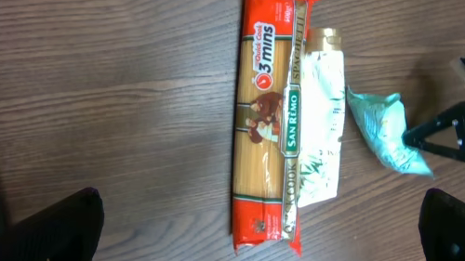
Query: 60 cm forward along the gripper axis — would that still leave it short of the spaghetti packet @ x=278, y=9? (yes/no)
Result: no
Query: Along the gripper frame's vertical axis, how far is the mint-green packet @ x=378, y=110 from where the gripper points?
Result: down: 0.103 m
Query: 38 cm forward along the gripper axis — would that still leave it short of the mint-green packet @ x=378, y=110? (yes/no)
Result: no
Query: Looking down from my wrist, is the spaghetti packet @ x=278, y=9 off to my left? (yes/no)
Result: no
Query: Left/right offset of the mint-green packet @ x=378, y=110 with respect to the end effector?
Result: right: 0.148 m
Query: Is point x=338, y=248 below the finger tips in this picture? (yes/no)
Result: yes
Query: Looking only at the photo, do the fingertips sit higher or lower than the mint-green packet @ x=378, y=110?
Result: lower
